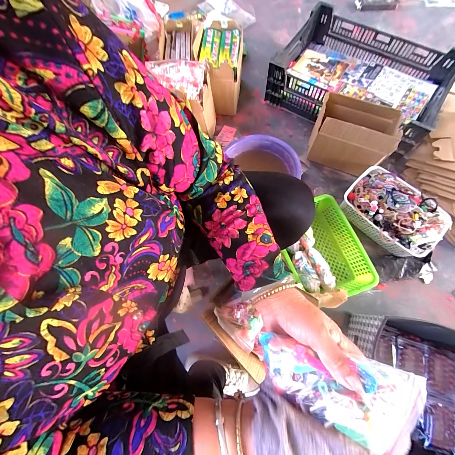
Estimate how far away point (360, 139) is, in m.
0.722
